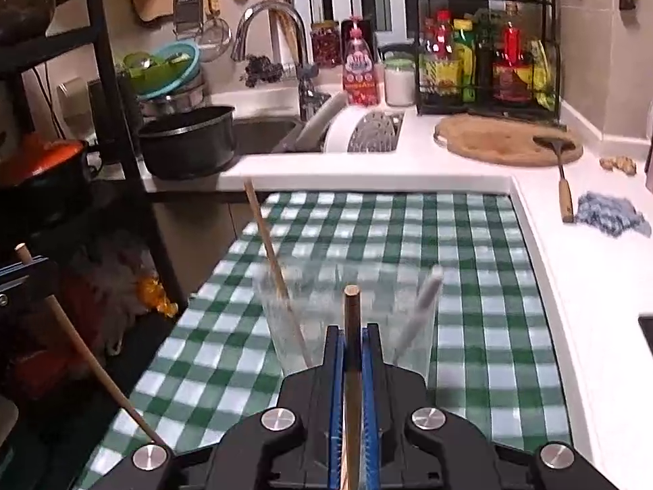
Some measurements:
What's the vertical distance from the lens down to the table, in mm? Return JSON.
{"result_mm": 360}
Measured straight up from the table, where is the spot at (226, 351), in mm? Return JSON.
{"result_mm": 0}
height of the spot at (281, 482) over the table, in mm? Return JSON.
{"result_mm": 291}
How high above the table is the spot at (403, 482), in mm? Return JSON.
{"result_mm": 290}
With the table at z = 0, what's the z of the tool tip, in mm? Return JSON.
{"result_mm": 261}
